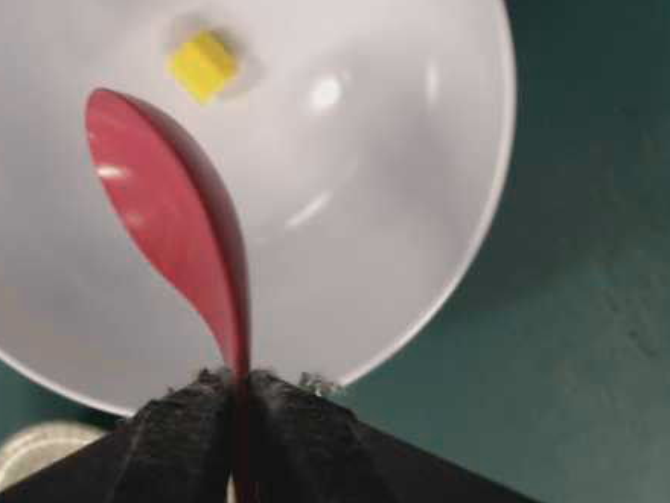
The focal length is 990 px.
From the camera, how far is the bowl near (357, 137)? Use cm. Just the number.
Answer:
26.0
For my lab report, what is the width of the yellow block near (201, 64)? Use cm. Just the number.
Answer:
1.5
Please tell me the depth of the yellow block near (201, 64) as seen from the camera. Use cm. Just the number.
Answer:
25.9
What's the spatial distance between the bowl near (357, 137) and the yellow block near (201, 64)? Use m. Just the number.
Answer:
0.045
